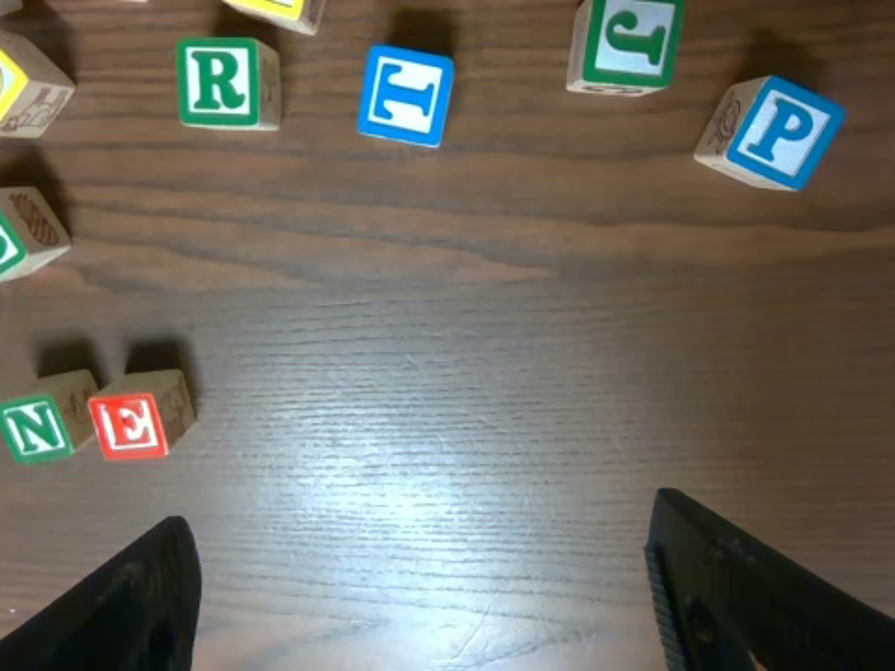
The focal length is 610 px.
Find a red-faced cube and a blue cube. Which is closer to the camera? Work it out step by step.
Red-faced cube: pixel (142, 410), depth ≈ 25.3 cm
Blue cube: pixel (407, 75), depth ≈ 20.9 cm
Depths: 20.9 < 25.3
Closer to the camera: blue cube
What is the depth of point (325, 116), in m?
0.24
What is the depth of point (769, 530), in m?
0.28
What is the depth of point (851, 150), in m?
0.23
